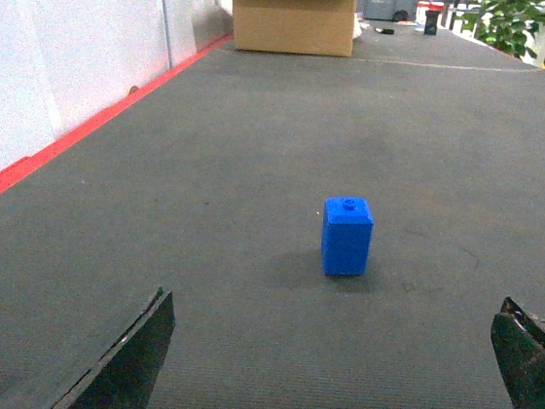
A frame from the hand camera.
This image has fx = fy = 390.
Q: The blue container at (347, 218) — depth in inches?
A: 15.4
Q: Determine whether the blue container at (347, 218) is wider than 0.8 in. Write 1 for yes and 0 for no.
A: 1
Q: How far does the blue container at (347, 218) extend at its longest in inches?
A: 3.2
